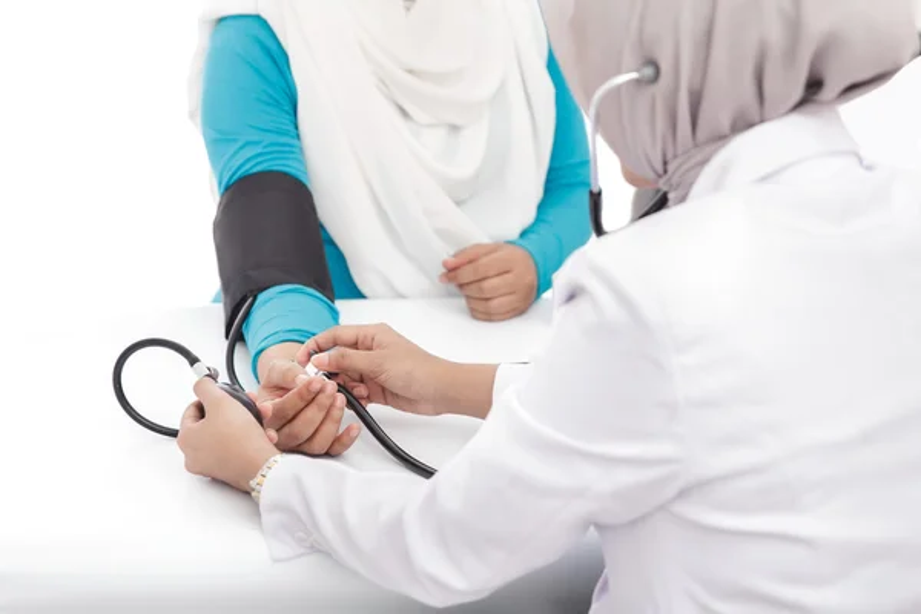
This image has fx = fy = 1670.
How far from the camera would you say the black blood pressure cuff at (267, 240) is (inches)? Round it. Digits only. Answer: 57
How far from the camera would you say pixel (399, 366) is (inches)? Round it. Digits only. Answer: 51
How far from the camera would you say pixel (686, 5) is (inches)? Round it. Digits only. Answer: 39
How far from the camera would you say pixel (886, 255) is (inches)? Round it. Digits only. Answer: 40
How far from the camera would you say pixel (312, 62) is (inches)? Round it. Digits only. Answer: 61
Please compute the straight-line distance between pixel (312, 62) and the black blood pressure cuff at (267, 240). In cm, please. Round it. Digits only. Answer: 19
